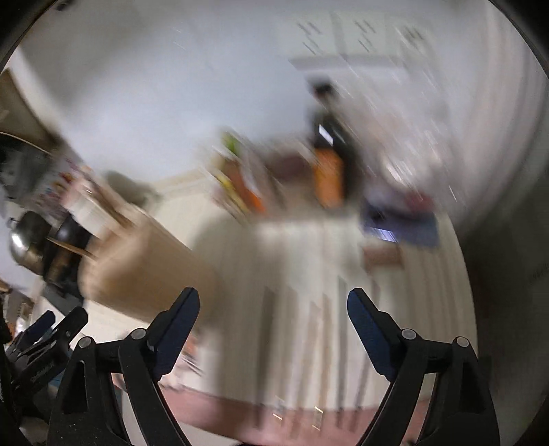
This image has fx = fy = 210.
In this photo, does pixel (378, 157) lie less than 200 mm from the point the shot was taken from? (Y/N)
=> N
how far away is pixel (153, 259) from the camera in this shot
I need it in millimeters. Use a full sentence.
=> Pixel (153, 259) sits 219 mm from the camera.
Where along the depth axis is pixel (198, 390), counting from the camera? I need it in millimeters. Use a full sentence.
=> In this image, the depth of pixel (198, 390) is roughly 274 mm.
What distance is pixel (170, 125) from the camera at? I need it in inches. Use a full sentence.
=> In this image, the depth of pixel (170, 125) is roughly 15.1 in.
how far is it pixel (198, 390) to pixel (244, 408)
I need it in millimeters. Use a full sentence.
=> Pixel (244, 408) lies at a distance from pixel (198, 390) of about 89 mm.
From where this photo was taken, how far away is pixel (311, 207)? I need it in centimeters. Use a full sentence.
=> The camera is separated from pixel (311, 207) by 38.4 cm.
